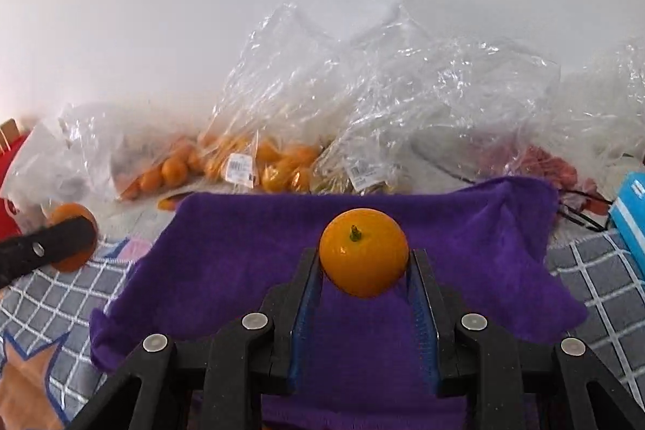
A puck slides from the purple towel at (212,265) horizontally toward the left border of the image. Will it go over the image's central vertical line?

no

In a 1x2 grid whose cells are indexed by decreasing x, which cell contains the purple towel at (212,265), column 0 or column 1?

column 1

